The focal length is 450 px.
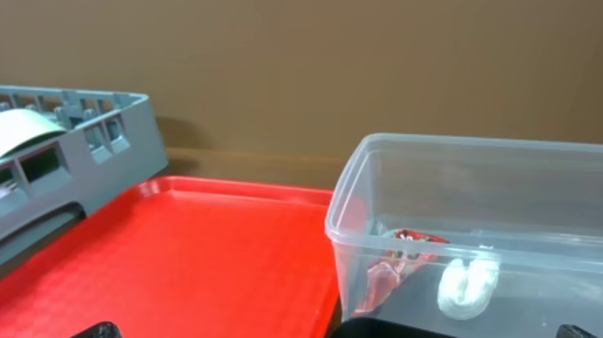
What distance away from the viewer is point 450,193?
428mm

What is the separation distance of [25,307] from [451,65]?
1.691 feet

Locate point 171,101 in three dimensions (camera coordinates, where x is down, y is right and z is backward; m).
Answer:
(-0.102, -0.195, -0.695)

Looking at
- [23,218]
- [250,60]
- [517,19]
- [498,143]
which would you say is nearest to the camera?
[498,143]

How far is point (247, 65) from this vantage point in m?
0.632

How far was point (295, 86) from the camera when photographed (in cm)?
62.4

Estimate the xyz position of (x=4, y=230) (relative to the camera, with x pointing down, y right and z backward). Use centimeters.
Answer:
(6.0, -28.4, -44.7)

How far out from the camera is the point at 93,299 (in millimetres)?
397

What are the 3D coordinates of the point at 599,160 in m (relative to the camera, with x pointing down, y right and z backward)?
(-0.008, 0.266, -0.374)

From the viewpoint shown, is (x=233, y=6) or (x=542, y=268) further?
(x=233, y=6)

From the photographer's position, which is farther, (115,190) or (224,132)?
(224,132)

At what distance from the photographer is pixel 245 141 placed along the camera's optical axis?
2.250 feet

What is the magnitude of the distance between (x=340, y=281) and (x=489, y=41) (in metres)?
0.376

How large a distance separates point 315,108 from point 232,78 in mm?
128

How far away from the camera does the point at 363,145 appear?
41.0 cm

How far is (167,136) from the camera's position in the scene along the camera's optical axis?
725 mm

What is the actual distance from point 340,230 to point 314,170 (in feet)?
1.075

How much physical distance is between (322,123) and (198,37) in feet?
0.691

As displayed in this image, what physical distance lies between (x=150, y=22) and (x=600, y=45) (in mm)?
584

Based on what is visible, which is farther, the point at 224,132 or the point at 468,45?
the point at 224,132

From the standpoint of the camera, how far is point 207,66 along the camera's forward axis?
65.2 centimetres

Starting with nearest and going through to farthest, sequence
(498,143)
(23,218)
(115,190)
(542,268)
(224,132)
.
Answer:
1. (542,268)
2. (498,143)
3. (23,218)
4. (115,190)
5. (224,132)

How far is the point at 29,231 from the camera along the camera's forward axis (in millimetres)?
475
